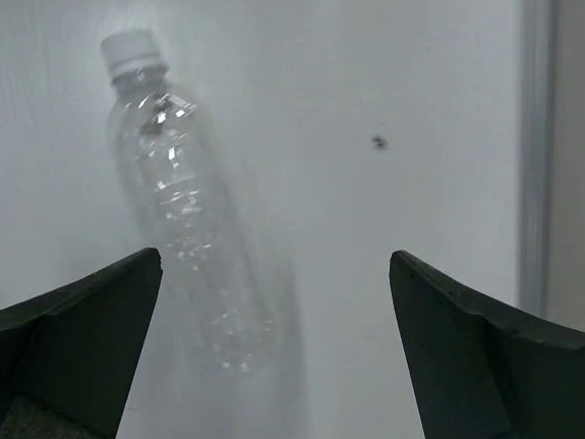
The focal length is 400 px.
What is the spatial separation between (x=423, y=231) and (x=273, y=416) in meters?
0.194

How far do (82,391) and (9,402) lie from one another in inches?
1.02

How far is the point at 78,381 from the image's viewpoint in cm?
9.4

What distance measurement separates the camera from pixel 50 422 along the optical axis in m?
0.084

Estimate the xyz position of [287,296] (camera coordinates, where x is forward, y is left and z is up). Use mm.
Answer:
(307, 4, -59)

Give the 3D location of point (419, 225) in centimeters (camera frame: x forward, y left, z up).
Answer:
(33.8, -10.7, -0.5)

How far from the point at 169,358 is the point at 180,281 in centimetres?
5.7

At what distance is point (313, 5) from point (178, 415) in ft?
1.024

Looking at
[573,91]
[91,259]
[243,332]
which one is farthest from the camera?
[573,91]

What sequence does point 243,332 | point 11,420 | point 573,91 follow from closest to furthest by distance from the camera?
point 11,420
point 243,332
point 573,91

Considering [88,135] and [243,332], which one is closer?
[88,135]

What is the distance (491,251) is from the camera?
37.0 centimetres

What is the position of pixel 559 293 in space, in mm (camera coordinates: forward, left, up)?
(409, -272, -76)

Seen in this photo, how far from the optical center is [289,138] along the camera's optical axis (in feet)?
0.946

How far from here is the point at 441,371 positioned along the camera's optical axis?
100 millimetres

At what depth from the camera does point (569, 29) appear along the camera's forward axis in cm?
35.9

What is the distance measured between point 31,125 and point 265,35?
16.0 cm

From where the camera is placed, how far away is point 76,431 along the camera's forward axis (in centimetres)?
9.4

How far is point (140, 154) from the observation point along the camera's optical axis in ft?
0.843

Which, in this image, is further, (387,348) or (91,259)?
(387,348)

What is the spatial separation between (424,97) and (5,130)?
11.61 inches

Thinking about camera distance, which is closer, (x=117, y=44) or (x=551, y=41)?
(x=117, y=44)

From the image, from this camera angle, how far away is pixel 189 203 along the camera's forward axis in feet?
0.884
